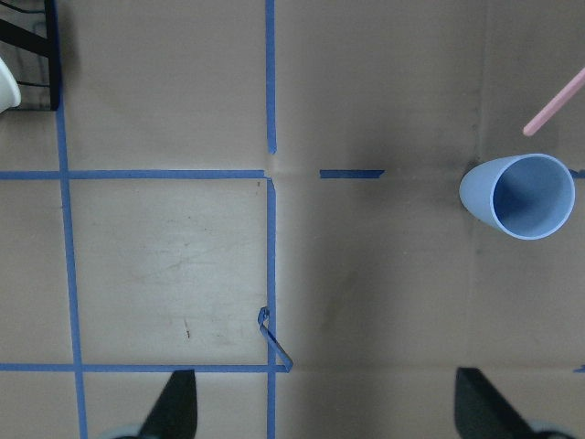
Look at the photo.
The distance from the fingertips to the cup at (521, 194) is 38 cm.
